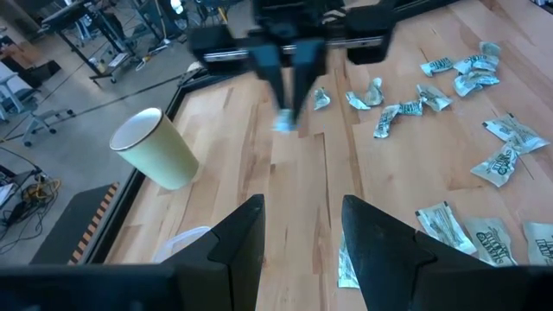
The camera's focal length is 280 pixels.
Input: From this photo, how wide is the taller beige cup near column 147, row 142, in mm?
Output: The taller beige cup near column 147, row 142: about 85 mm.
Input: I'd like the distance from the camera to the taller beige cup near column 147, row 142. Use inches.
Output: 16.1 in or so.
